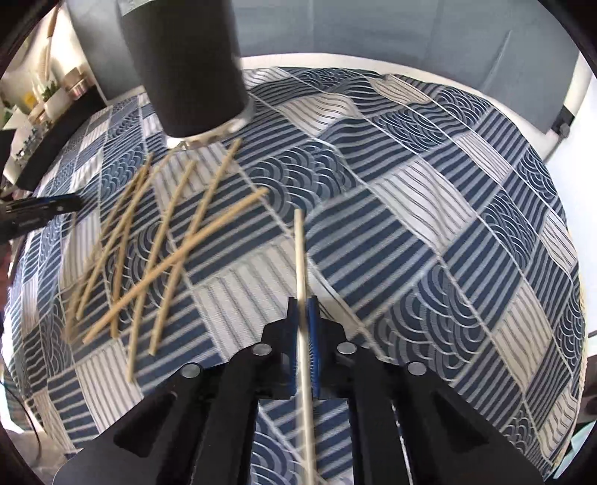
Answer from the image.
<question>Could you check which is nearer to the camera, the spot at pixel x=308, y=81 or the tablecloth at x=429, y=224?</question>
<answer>tablecloth at x=429, y=224</answer>
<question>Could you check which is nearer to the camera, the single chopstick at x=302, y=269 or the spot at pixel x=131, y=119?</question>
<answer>single chopstick at x=302, y=269</answer>
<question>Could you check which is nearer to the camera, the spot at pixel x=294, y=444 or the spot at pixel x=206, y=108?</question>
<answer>spot at pixel x=294, y=444</answer>
